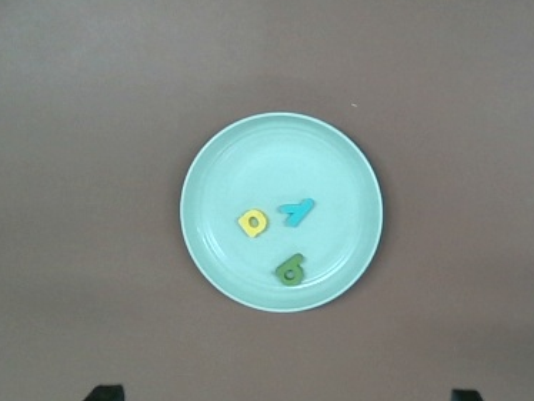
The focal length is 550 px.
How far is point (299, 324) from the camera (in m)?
0.583
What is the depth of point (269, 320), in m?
0.583
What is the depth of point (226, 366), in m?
0.593
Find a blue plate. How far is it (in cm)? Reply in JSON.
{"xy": [273, 161], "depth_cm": 55.2}
